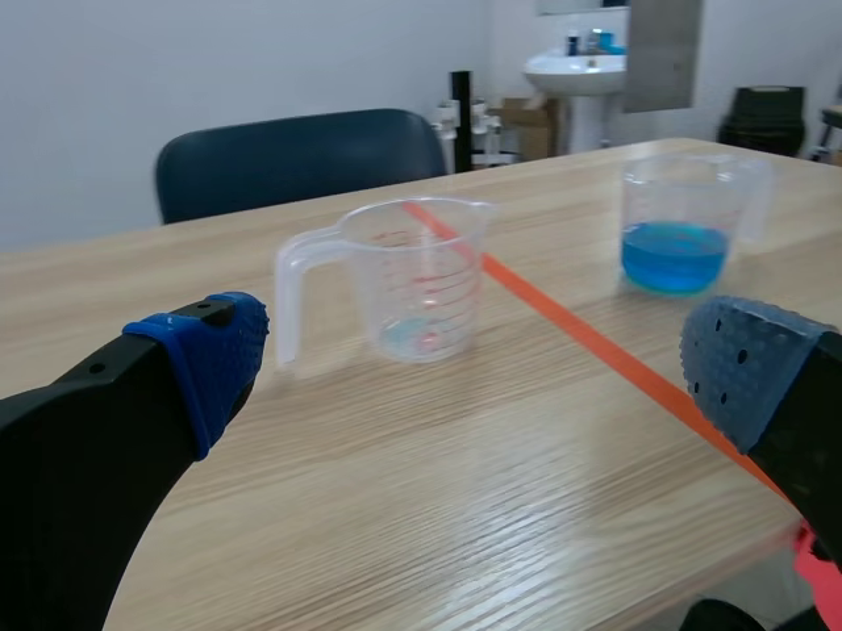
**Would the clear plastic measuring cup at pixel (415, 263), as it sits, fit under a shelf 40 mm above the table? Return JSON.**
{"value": false}

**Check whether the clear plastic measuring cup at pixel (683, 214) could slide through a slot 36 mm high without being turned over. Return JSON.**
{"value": false}

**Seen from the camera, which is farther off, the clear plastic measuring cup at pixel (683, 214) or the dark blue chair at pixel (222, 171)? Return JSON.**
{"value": "dark blue chair"}

